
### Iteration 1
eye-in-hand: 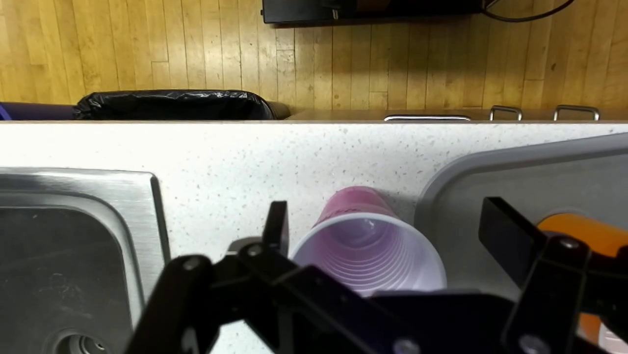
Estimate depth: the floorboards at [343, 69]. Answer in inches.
44.1 in

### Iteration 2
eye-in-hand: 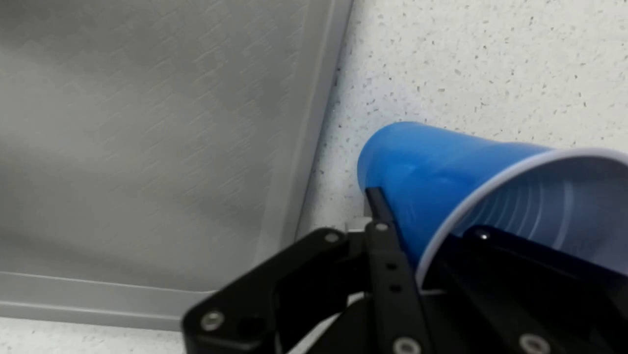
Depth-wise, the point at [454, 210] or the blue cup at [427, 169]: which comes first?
the point at [454, 210]
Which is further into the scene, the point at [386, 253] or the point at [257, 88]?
the point at [257, 88]

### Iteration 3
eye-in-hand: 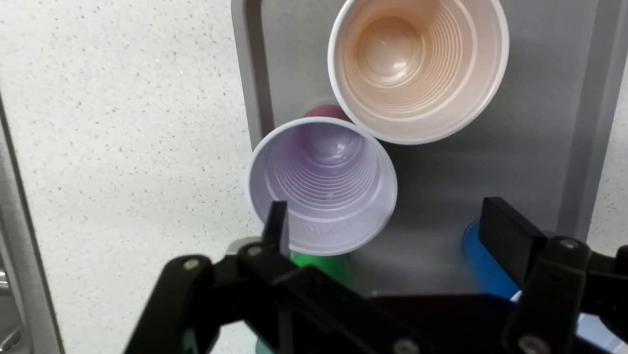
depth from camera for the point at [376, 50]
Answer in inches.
11.6 in
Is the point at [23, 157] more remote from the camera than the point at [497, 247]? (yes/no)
yes
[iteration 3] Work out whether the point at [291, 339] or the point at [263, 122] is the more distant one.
the point at [263, 122]
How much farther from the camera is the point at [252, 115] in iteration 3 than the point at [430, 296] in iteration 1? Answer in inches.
8.8 in
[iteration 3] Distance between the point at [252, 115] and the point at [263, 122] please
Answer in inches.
0.4 in
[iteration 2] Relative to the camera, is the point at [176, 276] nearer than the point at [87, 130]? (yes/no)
no
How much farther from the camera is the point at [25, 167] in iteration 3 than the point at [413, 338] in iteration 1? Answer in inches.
11.1 in
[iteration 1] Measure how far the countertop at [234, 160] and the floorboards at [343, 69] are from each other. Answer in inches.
34.7 in
